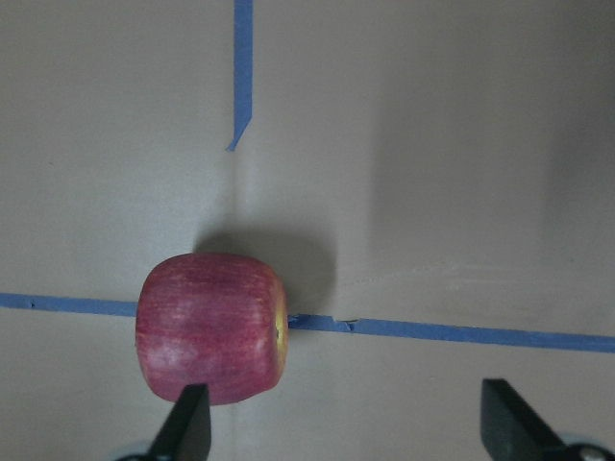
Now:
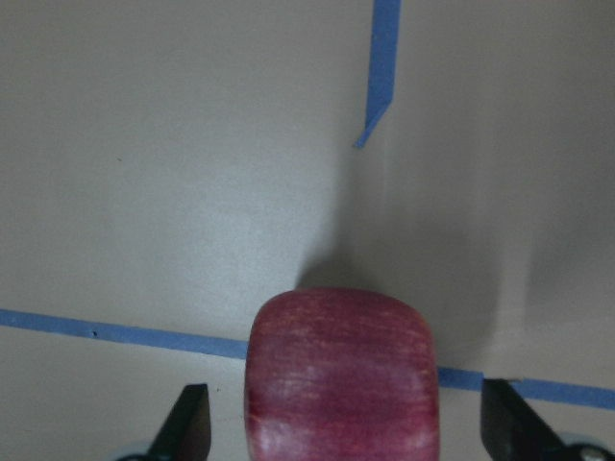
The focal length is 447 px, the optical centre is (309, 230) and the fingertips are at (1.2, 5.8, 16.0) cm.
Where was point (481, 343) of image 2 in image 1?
[328, 293]
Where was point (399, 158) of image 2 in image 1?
[260, 159]
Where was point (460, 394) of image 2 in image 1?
[316, 334]
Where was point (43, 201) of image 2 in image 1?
out of view
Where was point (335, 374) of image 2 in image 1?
[197, 302]
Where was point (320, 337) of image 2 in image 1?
[189, 280]
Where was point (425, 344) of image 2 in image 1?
[263, 283]
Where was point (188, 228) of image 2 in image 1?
[106, 215]
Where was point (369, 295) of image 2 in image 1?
[236, 256]
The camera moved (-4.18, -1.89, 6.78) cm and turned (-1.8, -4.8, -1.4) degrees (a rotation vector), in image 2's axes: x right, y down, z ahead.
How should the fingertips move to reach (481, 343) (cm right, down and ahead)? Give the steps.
In image 1: (328, 293)
Lens distortion: small
Corrected for the turn = (328, 293) rotated by (1.8, 4.8, 1.4) degrees = (364, 280)
Shift in x = 364 − 481 = -117 px
Pixels from centre = 364 − 309 = 55 px
Depth = (focal length × move right − pixels from centre × move ahead) / shift = (447 × (-4.18) − 55 × 6.78) / (-117) = (-1868.46 − 372.9) / (-117) = -2241.36 / (-117) = 19.2 cm
Right of the camera = (x − centre x) × depth / focal length = (481 − 309) × 19.2 / 447 = 7.4 cm
Down from the camera = (y − centre y) × depth / focal length = (343 − 230) × 19.2 / 447 = 4.9 cm
From the fingertips = (right, down, depth) − fingertips = (7.4, 4.9, 19.2) − (1.2, 5.8, 16.0) = (6.2, -0.9, 3.2) cm
If I closed now, would that point be between the fingertips? no
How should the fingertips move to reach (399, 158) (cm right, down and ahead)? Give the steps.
In image 1: (260, 159)
Lens distortion: small
Corrected for the turn = (260, 159) rotated by (1.8, 4.8, 1.4) degrees = (299, 144)
Shift in x = 299 − 399 = -100 px
Pixels from centre = 299 − 309 = -10 px
Depth = (focal length × move right − pixels from centre × move ahead) / shift = (447 × (-4.18) − (-10) × 6.78) / (-100) = (-1868.46 − (-67.8)) / (-100) = -1800.66 / (-100) = 18.0 cm
Right of the camera = (x − centre x) × depth / focal length = (399 − 309) × 18.0 / 447 = 3.6 cm
Down from the camera = (y − centre y) × depth / focal length = (158 − 230) × 18.0 / 447 = -2.9 cm
From the fingertips = (right, down, depth) − fingertips = (3.6, -2.9, 18.0) − (1.2, 5.8, 16.0) = (2.4, -8.7, 2.0) cm
If I closed now, would that point be between the fingertips? no
